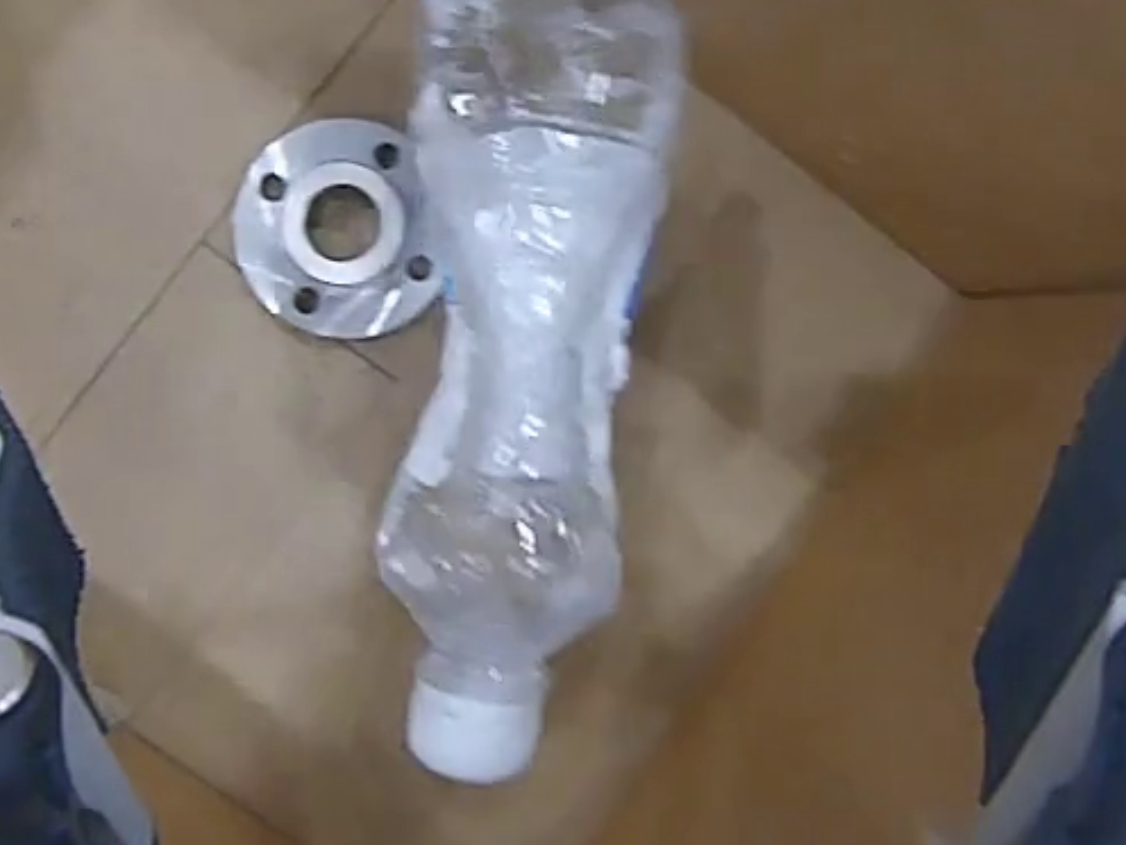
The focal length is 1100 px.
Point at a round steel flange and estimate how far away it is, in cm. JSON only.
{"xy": [330, 216], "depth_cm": 28.7}
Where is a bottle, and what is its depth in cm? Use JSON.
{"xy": [552, 76], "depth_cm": 24.7}
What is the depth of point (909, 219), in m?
0.285
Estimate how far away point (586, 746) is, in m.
0.293
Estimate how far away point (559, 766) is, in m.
0.293
